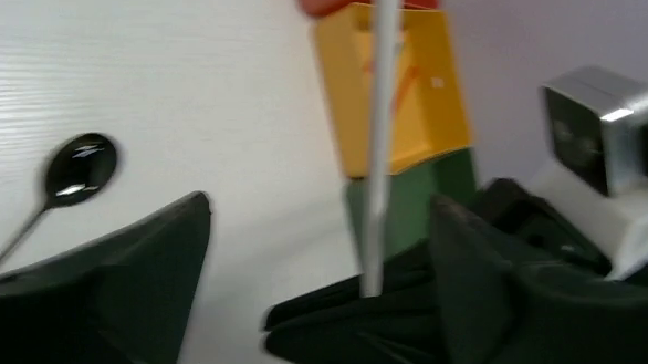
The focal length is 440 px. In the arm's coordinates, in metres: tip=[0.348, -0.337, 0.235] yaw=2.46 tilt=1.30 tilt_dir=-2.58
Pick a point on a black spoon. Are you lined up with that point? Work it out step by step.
Black spoon: pixel (82, 166)
Where the gripper would land if lowered vertically: (82, 234)
Offset right in the picture ≈ -0.012 m
Offset up in the picture ≈ 0.042 m
Picture right, in the arm's axes = (cos(yaw), sin(yaw)) = (cos(2.46), sin(2.46)) = (-0.777, 0.630)
Picture up, in the arm's axes = (-sin(yaw), cos(yaw)) = (-0.630, -0.777)
Move = offset right × picture right + offset up × picture up = -0.012 × (-0.777, 0.630) + 0.042 × (-0.630, -0.777) = (-0.017, -0.040) m
Target = tip + move = (0.348, -0.337) + (-0.017, -0.040) = (0.331, -0.377) m
Distance to move = √((-0.017)² + (-0.040)²) = 0.043 m
Lined up (within 0.02 m)? 0.043 ≥ 0.02, so no
